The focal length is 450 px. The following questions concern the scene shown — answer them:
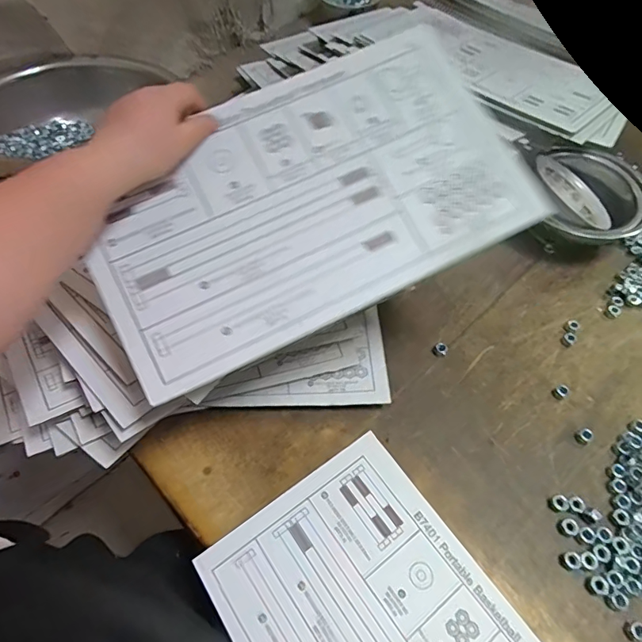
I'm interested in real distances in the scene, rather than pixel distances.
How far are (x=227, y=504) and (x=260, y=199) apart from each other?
312 millimetres

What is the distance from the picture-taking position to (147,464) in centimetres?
49.6

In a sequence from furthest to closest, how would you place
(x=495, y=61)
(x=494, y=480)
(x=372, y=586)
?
(x=495, y=61)
(x=494, y=480)
(x=372, y=586)

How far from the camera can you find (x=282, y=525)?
1.505 feet

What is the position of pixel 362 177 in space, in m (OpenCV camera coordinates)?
(0.038, -0.131, 0.412)

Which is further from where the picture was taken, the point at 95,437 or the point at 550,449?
the point at 550,449

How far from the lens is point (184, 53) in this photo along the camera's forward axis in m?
0.981

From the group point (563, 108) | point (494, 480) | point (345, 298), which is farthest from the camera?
point (563, 108)

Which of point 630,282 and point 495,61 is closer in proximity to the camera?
point 630,282

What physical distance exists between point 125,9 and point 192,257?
2.485 ft

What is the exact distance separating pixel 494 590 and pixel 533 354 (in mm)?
291

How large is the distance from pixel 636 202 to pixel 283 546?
0.682 meters

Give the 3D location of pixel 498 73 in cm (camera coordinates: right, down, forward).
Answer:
(28.9, -40.3, 73.9)

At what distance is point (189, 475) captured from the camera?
48.9cm

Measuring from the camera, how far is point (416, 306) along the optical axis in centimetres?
62.2

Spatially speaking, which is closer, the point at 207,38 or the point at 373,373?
the point at 373,373

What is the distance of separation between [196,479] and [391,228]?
1.087ft

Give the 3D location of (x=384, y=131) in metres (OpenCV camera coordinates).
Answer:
(0.060, -0.178, 0.426)

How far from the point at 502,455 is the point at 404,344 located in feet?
0.569

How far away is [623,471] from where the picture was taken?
50.2 cm

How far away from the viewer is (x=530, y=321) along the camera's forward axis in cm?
63.2

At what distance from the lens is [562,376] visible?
0.579 meters

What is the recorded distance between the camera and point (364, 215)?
1.331 feet
